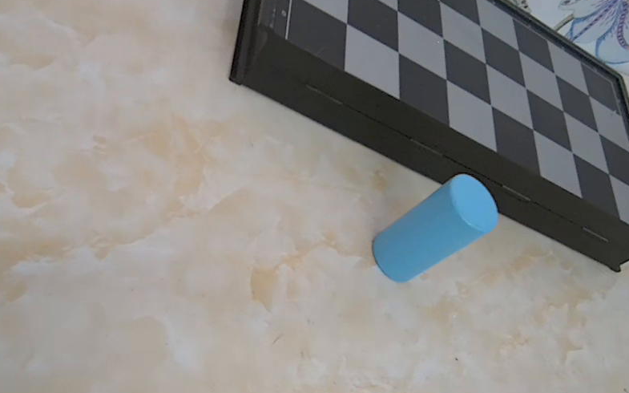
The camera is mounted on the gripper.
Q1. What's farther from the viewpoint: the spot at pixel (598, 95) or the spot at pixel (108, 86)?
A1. The spot at pixel (598, 95).

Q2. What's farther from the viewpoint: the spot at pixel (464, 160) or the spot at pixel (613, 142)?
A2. The spot at pixel (613, 142).

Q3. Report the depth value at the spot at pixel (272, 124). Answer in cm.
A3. 31.0 centimetres.

